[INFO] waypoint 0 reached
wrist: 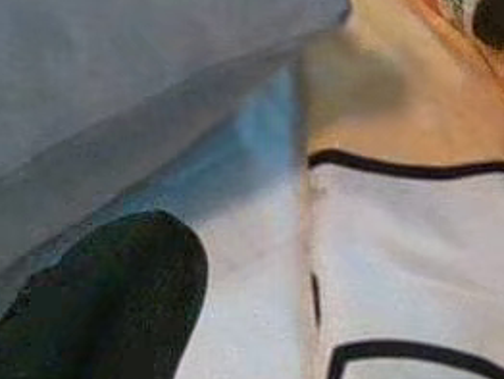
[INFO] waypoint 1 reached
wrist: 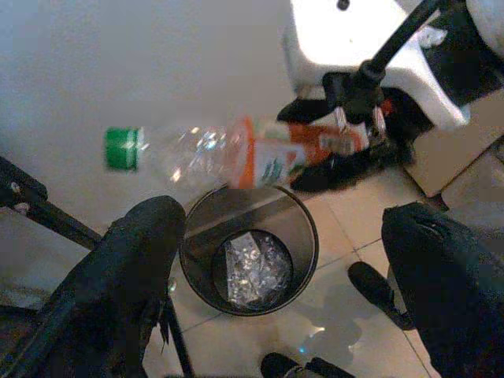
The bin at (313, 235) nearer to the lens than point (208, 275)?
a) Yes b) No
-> a)
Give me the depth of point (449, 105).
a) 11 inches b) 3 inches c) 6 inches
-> c)
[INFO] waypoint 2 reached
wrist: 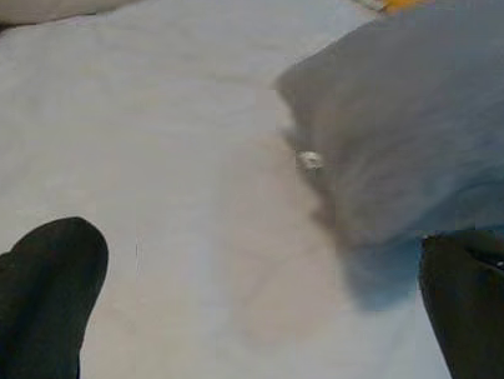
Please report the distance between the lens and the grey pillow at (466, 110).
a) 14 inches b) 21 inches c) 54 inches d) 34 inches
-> a)
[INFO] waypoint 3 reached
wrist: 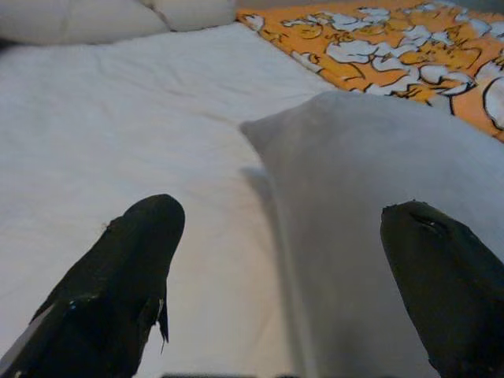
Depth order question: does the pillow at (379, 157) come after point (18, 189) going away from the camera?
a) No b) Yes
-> a)
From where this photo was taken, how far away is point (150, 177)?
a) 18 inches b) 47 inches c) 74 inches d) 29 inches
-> a)
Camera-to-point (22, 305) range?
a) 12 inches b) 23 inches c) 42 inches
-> a)
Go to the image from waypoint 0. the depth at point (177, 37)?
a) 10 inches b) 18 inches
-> a)
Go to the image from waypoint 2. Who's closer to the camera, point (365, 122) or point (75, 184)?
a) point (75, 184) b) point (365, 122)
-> b)
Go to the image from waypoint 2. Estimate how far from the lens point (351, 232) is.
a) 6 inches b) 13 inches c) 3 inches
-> b)
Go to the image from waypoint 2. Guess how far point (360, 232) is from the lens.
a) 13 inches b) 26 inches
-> a)
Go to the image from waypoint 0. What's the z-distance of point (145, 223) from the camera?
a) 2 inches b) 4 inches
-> b)
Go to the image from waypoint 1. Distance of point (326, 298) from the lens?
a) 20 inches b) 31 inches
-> b)
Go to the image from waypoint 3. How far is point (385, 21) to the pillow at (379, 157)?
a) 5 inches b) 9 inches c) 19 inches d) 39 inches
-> d)
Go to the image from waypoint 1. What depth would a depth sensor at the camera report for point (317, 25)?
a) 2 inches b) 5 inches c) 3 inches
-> b)
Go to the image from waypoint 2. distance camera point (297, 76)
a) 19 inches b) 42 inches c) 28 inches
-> a)
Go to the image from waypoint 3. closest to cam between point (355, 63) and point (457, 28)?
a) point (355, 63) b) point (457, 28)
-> a)
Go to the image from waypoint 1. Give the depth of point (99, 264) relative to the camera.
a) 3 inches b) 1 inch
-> a)
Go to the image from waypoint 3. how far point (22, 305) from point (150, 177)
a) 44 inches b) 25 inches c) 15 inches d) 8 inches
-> d)
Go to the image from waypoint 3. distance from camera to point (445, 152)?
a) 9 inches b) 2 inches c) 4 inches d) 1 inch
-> a)
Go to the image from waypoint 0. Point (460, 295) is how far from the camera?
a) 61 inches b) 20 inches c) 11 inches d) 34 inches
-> c)
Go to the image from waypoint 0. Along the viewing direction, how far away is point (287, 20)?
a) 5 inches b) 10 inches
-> b)
